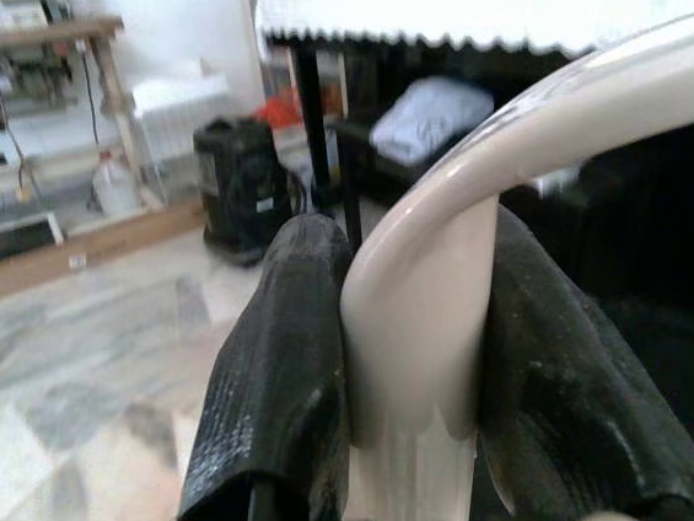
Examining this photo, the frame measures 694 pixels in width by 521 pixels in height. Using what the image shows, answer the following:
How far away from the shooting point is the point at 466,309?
0.06 metres

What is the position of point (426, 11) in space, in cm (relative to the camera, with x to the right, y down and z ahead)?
(17.0, -52.9, 103.0)

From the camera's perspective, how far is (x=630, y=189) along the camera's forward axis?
86.5 centimetres

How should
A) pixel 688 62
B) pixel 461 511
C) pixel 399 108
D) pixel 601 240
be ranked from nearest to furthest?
pixel 688 62 → pixel 461 511 → pixel 601 240 → pixel 399 108

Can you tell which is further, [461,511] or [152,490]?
[152,490]

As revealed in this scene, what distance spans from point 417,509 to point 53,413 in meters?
1.30

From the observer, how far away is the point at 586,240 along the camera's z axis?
85.9 cm

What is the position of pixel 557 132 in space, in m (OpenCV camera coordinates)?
(0.031, -0.019, 0.072)

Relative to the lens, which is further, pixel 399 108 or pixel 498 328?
pixel 399 108

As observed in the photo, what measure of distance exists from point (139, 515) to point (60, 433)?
1.037ft

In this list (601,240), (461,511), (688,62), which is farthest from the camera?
(601,240)

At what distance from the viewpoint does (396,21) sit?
111.4 cm

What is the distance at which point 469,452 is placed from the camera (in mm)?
78

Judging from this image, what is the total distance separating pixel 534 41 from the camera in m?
0.83

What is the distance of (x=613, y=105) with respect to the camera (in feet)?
0.21

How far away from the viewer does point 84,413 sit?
113.6 centimetres

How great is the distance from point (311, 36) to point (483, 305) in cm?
145.9

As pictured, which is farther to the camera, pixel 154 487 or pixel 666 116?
pixel 154 487

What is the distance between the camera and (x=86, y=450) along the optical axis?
41.27 inches

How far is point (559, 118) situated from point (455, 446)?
5.1cm

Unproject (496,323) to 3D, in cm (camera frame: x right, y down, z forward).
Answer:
(2.0, 0.8, 6.5)

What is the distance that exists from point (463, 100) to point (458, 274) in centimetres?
109.9
